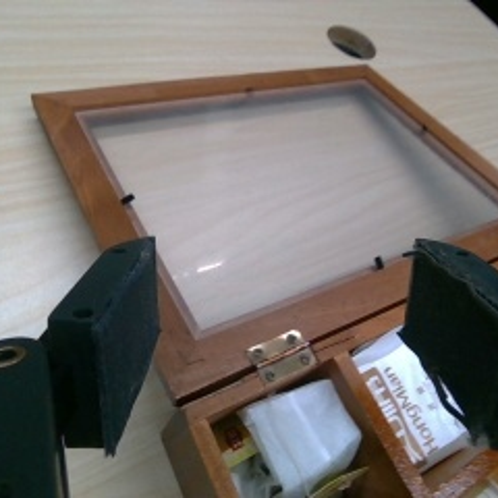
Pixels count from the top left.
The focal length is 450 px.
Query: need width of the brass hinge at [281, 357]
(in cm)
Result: 1.5 cm
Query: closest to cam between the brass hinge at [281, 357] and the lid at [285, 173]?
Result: the brass hinge
